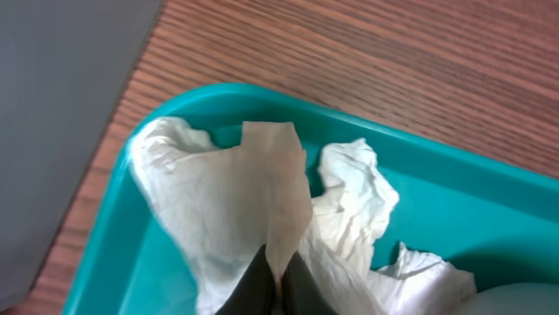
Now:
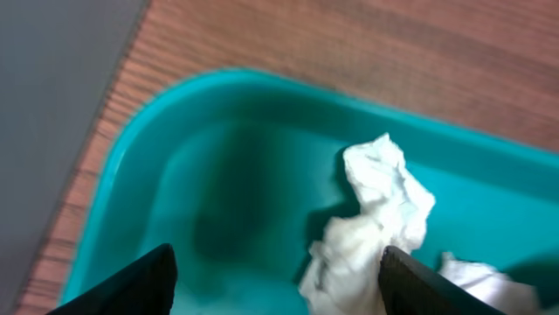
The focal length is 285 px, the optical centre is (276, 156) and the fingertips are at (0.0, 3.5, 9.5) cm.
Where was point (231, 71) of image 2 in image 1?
[230, 82]
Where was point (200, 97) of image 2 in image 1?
[202, 105]
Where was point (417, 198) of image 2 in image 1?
[384, 194]
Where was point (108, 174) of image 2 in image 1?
[119, 169]
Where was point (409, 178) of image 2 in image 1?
[378, 177]
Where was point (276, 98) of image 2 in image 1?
[268, 107]
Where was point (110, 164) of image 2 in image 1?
[121, 160]
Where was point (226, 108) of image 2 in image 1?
[225, 114]
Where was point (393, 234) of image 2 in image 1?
[361, 224]
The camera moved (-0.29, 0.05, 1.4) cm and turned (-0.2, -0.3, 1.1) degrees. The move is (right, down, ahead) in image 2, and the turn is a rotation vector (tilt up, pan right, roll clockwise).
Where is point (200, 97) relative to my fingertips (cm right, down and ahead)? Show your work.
Same point in image 1: (202, 105)
Lens distortion: small
Corrected for the turn = (202, 105) rotated by (0.2, 0.3, -1.1) degrees = (203, 105)
Disparity in y = 105 − 97 = 8 px, too small to triangulate
Depth by eye ≈ 10.1 cm
Right of the camera = (x − centre x) × depth ÷ focal length = (200 − 276) × 10.1 ÷ 285 = -2.7 cm
Down from the camera = (y − centre y) × depth ÷ focal length = (97 − 156) × 10.1 ÷ 285 = -2.1 cm
From the fingertips = (right, down, depth) − fingertips = (-2.7, -2.1, 10.1) − (0.0, 3.5, 9.5) = (-2.7, -5.6, 0.6) cm
If I closed now, would that point be between the fingertips? no
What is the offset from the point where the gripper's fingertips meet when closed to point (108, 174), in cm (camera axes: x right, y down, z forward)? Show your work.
Same point in image 1: (119, 169)
Lens distortion: small
Corrected for the turn = (119, 169) rotated by (0.2, 0.3, -1.1) degrees = (121, 171)
Disparity in x = 121 − 108 = 13 px
Pixels from centre = 121 − 276 = -155 px
Depth = (focal length × move right − pixels from centre × move ahead) ÷ disparity = (285 × (-0.29) − (-155) × 1.4) ÷ 13 = (-82.65 − (-217)) ÷ 13 = 134.35 ÷ 13 = 10.3 cm
Right of the camera = (x − centre x) × depth ÷ focal length = (108 − 276) × 10.3 ÷ 285 = -6.1 cm
Down from the camera = (y − centre y) × depth ÷ focal length = (174 − 156) × 10.3 ÷ 285 = 0.7 cm
From the fingertips = (right, down, depth) − fingertips = (-6.1, 0.7, 10.3) − (0.0, 3.5, 9.5) = (-6.1, -2.8, 0.8) cm
If I closed now, would that point be between the fingertips? no
